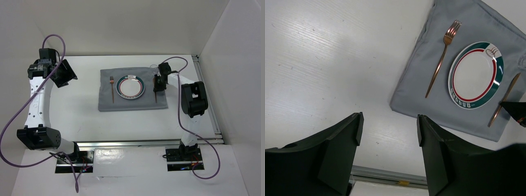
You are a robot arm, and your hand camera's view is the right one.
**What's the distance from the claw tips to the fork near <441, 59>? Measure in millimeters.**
Approximately 341 mm.

